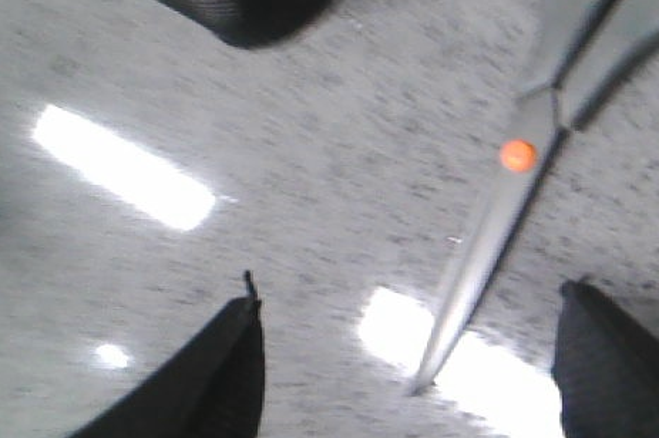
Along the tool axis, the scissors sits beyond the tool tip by 11 cm.
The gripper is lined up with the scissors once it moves 6 cm to the right and 4 cm up.
